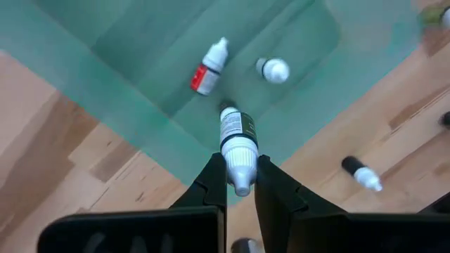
Edge to edge, how wide is the white-capped bottle @ 208,71?
The white-capped bottle @ 208,71 is approximately 0.6 inches in width.
What distance is the white-capped bottle @ 208,71 from the camera at?
The depth of the white-capped bottle @ 208,71 is 7.1 inches.
